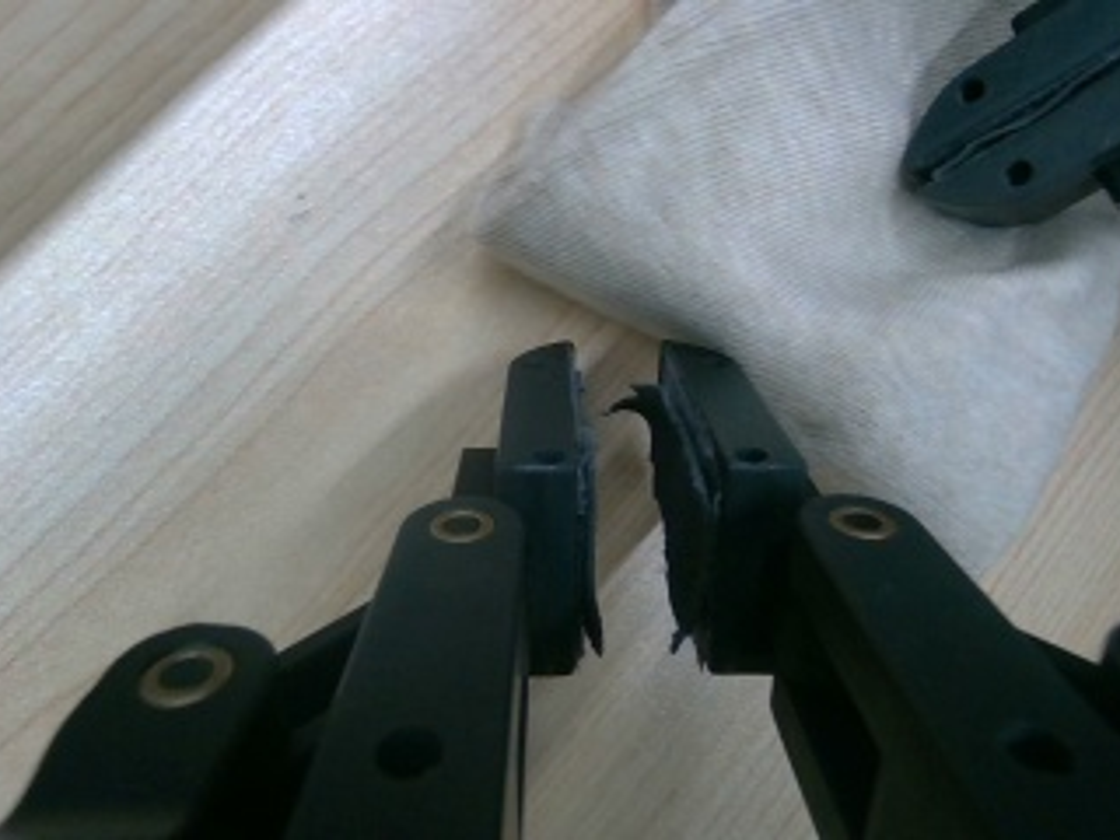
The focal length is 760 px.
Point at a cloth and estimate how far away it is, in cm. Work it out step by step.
Location: (701, 201)
Edge pixels: (641, 46), (1093, 370)
Size in the image = √((1093 − 641)² + (370 − 46)²) = 556 px
Physical size ≈ 7.8 cm
Distance from the camera = focal length × physical size ÷ size in the image = 760 × 7.8 ÷ 556 = 10.7 cm
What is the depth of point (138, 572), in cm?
10.0
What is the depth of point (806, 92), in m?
0.099
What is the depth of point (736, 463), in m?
0.073
